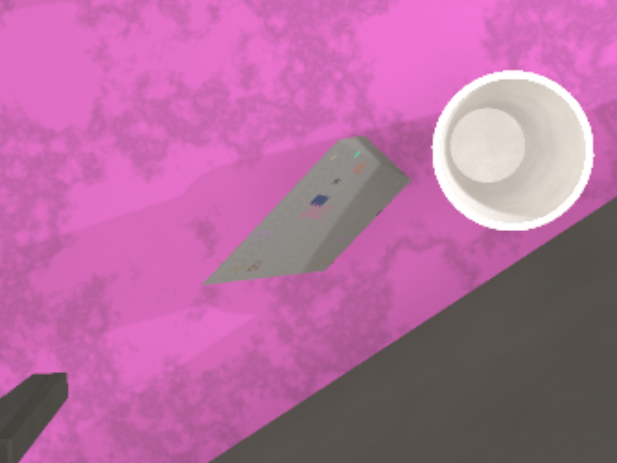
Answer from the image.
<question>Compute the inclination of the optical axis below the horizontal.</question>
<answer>Roughly 80 degrees</answer>
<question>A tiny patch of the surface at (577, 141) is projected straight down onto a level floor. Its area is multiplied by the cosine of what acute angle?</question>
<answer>Roughly 83 degrees</answer>
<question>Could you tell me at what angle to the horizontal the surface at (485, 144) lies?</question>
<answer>Roughly 0 degrees</answer>
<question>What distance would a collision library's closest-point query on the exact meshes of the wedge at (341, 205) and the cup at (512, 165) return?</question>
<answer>Roughly 2.2 centimetres</answer>
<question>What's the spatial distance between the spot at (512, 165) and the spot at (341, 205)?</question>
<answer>Roughly 12.3 centimetres</answer>
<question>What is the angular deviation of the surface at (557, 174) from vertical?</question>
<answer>Roughly 5 degrees</answer>
